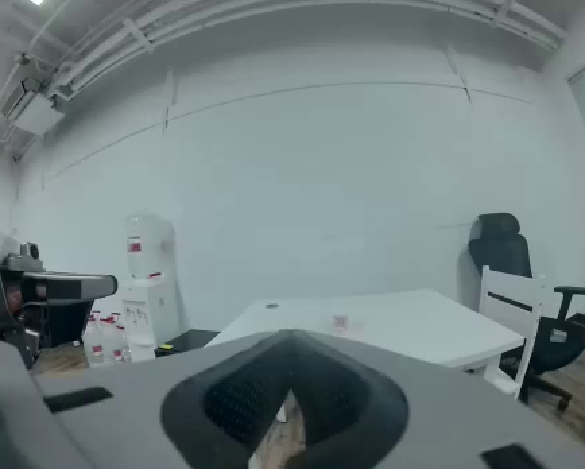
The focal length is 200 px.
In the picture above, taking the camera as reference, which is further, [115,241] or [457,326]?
[115,241]

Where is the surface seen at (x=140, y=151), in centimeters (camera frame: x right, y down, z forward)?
(-135.1, -72.5, 149.0)

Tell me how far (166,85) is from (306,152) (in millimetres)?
1531

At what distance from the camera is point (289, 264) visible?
1.28 meters

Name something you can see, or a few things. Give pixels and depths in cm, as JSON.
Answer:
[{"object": "small pinkish container", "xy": [340, 321], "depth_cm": 70.6}]

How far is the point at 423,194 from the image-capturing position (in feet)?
3.81

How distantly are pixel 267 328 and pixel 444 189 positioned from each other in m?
1.34

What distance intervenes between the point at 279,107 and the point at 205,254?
1.17 m

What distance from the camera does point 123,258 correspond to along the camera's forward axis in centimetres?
149.3

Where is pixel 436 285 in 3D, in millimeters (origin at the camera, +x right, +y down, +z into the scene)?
(929, 335, 1139)

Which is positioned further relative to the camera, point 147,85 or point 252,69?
point 147,85

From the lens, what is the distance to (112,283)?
0.20m

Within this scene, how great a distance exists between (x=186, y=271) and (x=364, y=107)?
173.0 cm

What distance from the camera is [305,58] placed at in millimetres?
1297

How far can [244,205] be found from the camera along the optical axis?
1.33 m

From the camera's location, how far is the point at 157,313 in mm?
1168

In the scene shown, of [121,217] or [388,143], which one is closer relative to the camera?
[388,143]

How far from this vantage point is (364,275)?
3.963 feet
